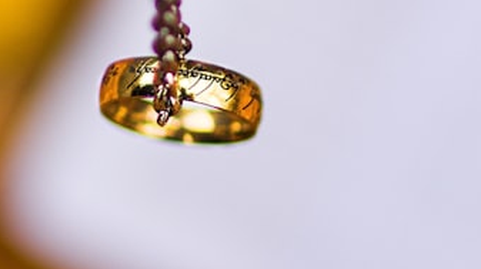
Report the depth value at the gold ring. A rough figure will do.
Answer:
Approx. 25 cm
